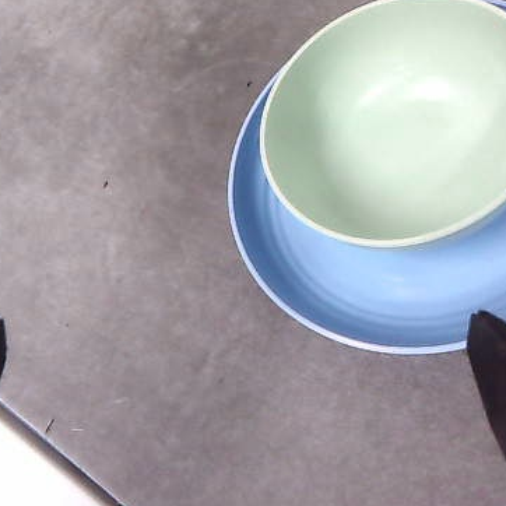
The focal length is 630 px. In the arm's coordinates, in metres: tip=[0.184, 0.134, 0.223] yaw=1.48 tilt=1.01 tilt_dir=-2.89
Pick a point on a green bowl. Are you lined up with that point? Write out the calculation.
Green bowl: pixel (407, 119)
Spot straight below the gripper: (454, 466)
Error right in the picture ~ 0.008 m, after correcting for the viewing angle (in raw pixels, the point is left of the landing spot)
Error up in the picture ~ 0.180 m
Picture right, in the arm's axes = (cos(yaw), sin(yaw)) = (cos(1.48), sin(1.48)) = (0.091, 0.996)
Picture up, in the arm's axes = (-sin(yaw), cos(yaw)) = (-0.996, 0.091)
Move = error right * picture right + error up * picture up = 0.008 * (0.091, 0.996) + 0.180 * (-0.996, 0.091) = (-0.179, 0.024) m
Target = tip + move = (0.184, 0.134) + (-0.179, 0.024) = (0.005, 0.158) m
Length of the move = sqrt((-0.179)**2 + 0.024**2) = 0.181 m
Lined up (within 0.02 m)? 0.181 >= 0.02, so no
